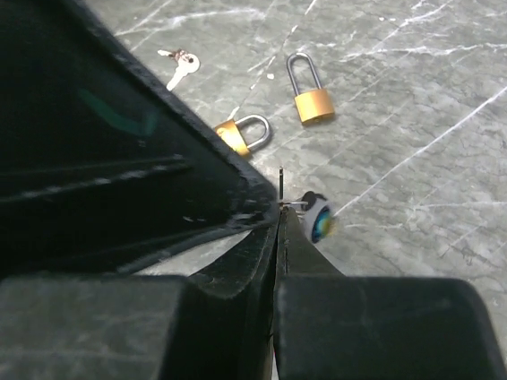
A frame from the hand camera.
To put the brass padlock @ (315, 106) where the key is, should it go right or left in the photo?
left
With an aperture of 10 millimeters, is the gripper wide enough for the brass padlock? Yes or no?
no
